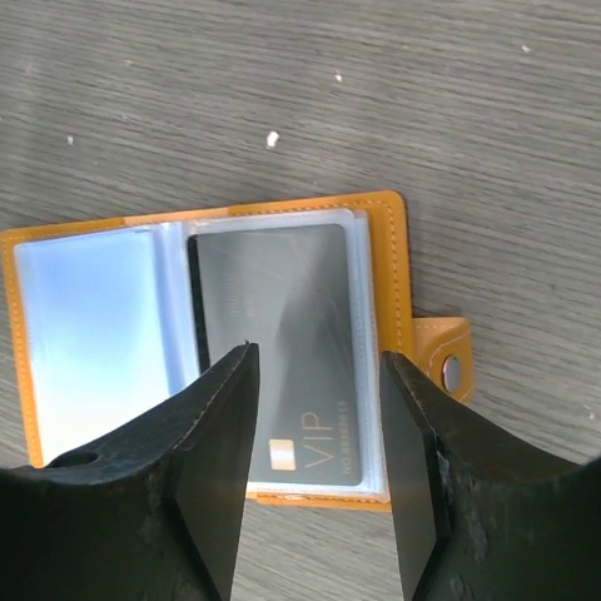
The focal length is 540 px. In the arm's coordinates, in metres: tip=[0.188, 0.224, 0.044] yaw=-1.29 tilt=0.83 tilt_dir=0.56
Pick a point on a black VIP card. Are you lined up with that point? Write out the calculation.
Black VIP card: pixel (272, 294)
Going straight down, the gripper lands at: (336, 349)
Error right in the picture ~ -0.020 m
Error up in the picture ~ 0.017 m
Picture right, in the arm's axes = (cos(yaw), sin(yaw)) = (cos(-1.29), sin(-1.29)) = (0.277, -0.961)
Picture up, in the arm's axes = (-sin(yaw), cos(yaw)) = (0.961, 0.277)
Move = error right * picture right + error up * picture up = -0.020 * (0.277, -0.961) + 0.017 * (0.961, 0.277) = (0.011, 0.024) m
Target = tip + move = (0.188, 0.224) + (0.011, 0.024) = (0.199, 0.248) m
Distance to move = sqrt(0.011**2 + 0.024**2) = 0.026 m
Lined up (within 0.02 m)? 0.026 >= 0.02, so no
